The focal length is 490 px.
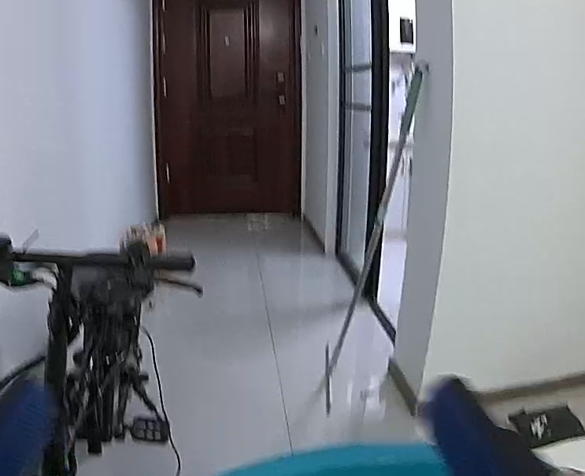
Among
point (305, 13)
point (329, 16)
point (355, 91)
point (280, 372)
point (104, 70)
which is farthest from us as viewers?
point (305, 13)

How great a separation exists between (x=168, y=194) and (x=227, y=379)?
2.477m

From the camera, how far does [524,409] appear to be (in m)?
1.552

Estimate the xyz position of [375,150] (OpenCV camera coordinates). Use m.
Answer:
(0.424, -0.435, 2.393)

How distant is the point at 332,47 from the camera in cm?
296.5

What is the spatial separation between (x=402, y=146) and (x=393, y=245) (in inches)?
51.35

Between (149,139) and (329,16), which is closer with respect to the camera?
(329,16)

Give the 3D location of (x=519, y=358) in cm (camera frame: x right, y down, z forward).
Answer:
(85.0, 43.9, 162.0)

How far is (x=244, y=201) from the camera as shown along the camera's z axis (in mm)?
4078

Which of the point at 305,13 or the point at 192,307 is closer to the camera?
the point at 192,307

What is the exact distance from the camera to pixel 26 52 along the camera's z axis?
4.077 feet

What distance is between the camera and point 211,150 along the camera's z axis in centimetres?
391.7

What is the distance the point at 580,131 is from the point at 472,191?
1.544 feet

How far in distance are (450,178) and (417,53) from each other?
1.478 feet

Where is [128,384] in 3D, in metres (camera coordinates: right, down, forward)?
(-0.507, 0.464, 1.412)

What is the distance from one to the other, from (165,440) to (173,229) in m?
2.927

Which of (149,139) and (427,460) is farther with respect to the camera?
(149,139)

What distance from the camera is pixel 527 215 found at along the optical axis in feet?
4.754

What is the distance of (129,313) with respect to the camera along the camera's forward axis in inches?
51.89

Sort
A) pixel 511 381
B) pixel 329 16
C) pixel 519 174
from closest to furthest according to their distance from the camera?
1. pixel 519 174
2. pixel 511 381
3. pixel 329 16

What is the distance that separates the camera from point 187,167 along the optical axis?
393.1 cm

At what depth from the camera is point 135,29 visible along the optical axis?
2858mm

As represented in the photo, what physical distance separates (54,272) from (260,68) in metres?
3.409
